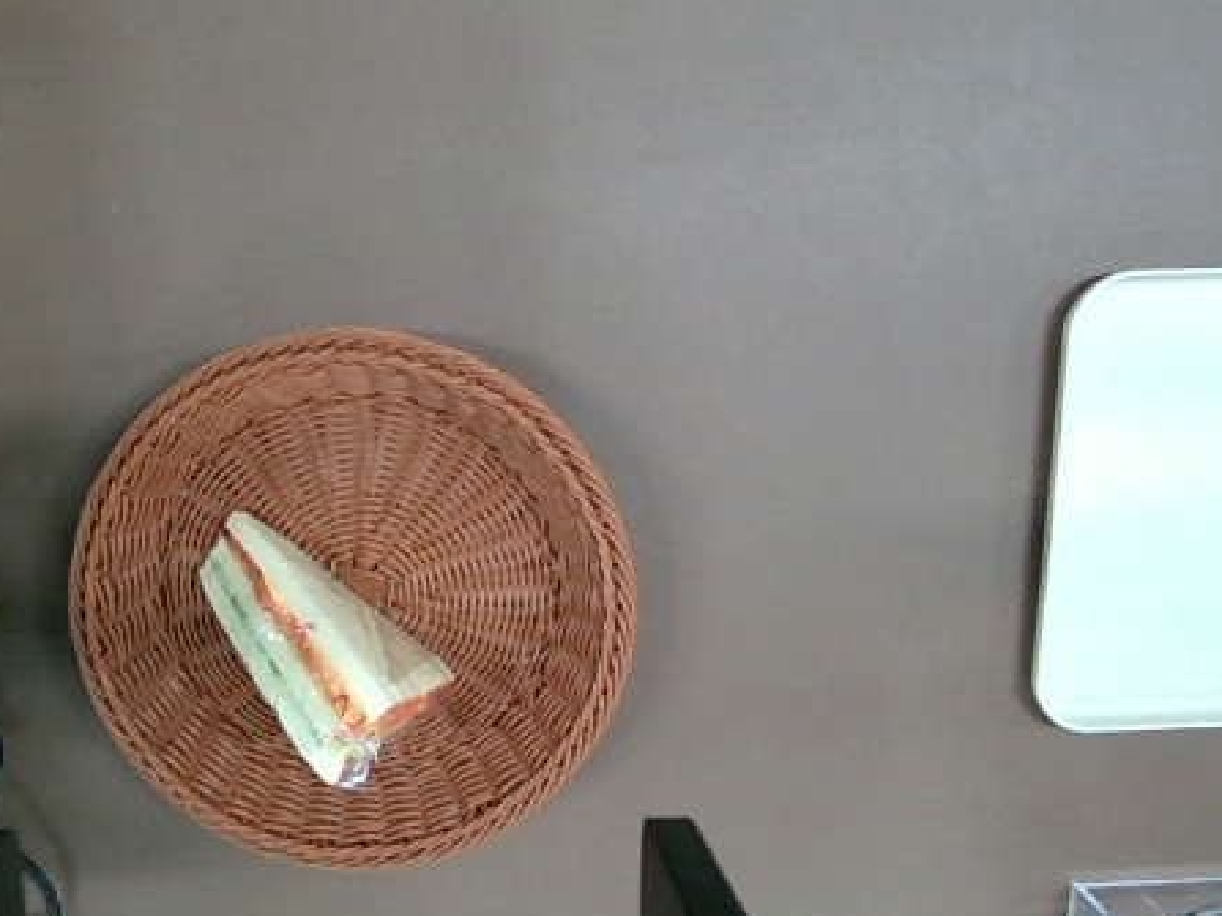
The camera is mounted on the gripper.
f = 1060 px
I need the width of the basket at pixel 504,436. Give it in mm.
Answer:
295
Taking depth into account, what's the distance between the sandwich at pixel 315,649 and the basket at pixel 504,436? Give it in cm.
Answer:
14.6
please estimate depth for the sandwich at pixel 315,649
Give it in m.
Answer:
0.513
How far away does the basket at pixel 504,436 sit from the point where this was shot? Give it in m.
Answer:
0.554
